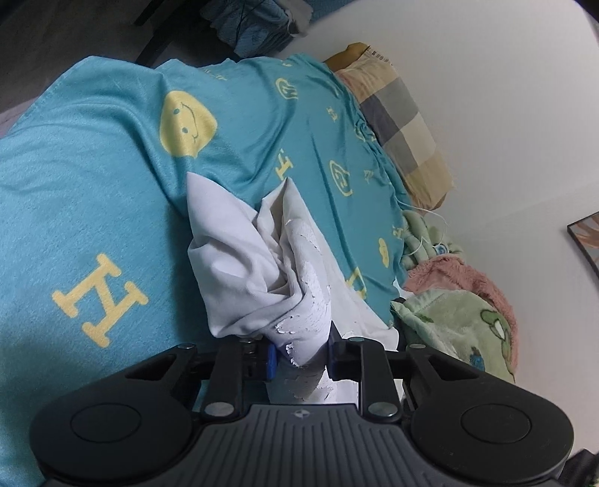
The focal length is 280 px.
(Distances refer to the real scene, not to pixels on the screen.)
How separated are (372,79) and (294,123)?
2.238 ft

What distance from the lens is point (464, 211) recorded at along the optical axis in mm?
1343

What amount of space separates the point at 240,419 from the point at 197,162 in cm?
21.4

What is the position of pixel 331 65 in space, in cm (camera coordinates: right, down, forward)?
(12.3, -80.2, 93.6)

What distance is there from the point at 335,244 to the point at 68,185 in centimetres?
35.4

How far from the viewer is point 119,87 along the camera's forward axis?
0.593 ft

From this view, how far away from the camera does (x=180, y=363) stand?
81 millimetres

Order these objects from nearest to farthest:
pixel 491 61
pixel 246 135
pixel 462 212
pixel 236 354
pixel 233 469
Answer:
pixel 233 469, pixel 236 354, pixel 246 135, pixel 491 61, pixel 462 212

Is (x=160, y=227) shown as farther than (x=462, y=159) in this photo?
No

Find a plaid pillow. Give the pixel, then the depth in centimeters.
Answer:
(400, 123), 94.7 centimeters

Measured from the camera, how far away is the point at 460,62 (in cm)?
88.3

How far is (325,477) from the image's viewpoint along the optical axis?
0.041 m

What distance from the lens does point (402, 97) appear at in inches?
36.75

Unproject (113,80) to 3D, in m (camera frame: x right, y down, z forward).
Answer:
(-0.175, -0.169, 0.176)

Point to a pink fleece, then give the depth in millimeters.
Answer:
[460, 277], 709 millimeters

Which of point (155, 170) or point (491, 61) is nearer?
point (155, 170)

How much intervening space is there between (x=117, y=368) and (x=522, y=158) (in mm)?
1680

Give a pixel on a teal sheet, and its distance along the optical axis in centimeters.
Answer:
(93, 180), 15.1 centimeters

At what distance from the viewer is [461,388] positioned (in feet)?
0.205

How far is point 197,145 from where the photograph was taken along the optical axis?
0.217 m
